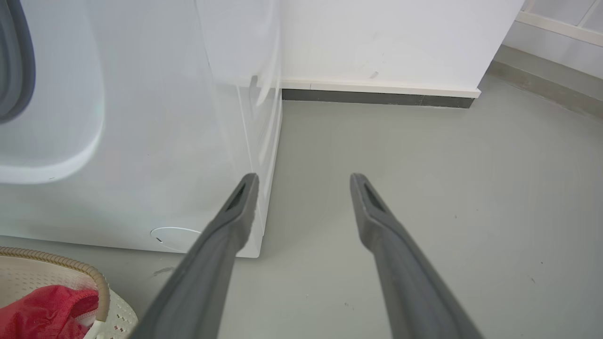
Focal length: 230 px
spatial distance the spot at pixel (x=533, y=43) to the spot at pixel (x=121, y=160) (cm): 163
the spot at pixel (x=378, y=214) z-depth (cm): 9
front-most of the spot at pixel (x=379, y=99), the spot at pixel (x=337, y=182): spot at pixel (x=337, y=182)
the spot at pixel (x=217, y=37) z distance from camera (cm): 18
the spot at pixel (x=515, y=15) range from camera (cm): 61
distance from camera to the spot at pixel (x=533, y=43) (cm): 104
the spot at pixel (x=121, y=160) depth estimate (cm): 24
